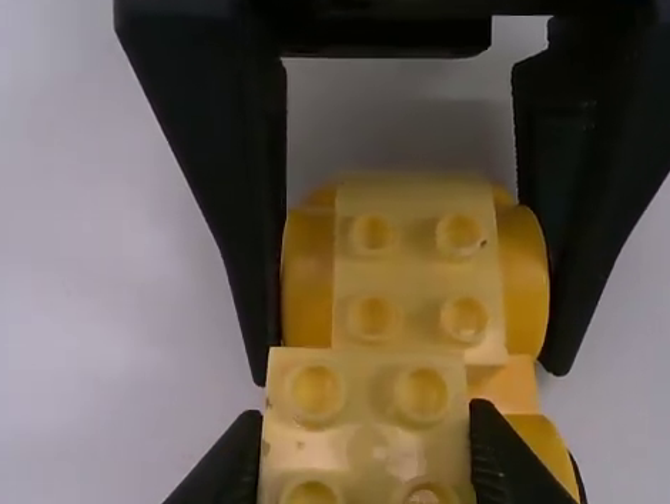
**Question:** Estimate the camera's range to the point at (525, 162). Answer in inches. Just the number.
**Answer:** 4.8

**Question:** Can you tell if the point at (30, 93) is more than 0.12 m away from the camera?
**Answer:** yes

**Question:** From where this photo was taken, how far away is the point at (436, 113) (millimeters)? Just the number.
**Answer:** 167

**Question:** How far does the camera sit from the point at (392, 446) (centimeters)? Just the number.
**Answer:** 8.2

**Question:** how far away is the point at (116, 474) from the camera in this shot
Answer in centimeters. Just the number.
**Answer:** 13.1

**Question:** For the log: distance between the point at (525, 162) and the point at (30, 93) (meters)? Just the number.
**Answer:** 0.154

